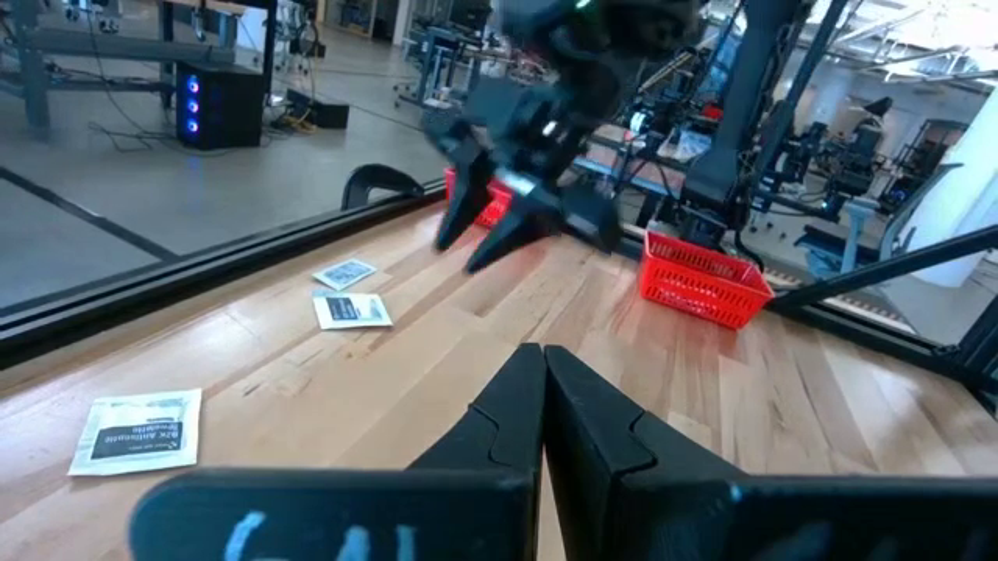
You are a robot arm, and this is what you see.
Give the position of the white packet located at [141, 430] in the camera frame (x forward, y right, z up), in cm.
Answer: (26.8, -19.4, -7.8)
